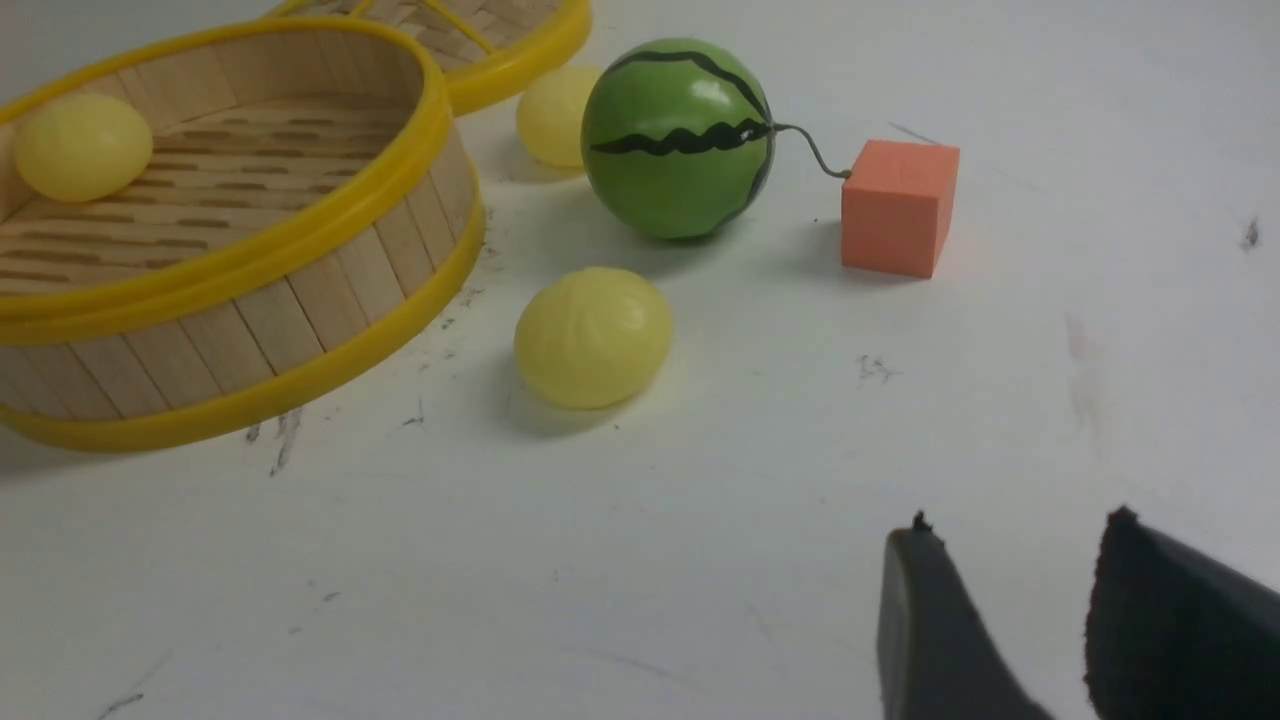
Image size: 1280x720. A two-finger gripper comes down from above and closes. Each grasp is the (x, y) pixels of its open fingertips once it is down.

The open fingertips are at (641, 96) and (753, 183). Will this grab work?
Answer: Yes

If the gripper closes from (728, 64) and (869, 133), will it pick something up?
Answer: No

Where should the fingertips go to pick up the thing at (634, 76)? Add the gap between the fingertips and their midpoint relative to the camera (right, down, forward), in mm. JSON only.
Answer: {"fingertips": [[564, 158], [786, 112]], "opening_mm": 86, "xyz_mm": [6, -92, 348]}

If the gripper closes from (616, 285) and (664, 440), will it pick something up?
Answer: Yes

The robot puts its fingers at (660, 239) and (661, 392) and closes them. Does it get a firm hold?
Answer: No

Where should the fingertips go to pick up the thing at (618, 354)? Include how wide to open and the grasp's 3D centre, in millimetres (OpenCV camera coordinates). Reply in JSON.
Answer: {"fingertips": [[497, 363], [703, 338]], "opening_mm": 74, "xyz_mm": [-21, -9, 321]}

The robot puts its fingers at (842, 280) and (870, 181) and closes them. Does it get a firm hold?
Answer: Yes

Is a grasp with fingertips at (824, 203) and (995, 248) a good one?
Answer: Yes

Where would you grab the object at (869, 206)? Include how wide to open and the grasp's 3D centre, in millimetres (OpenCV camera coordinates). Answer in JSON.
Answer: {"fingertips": [[826, 220], [977, 241]], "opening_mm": 57, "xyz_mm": [91, -55, 345]}

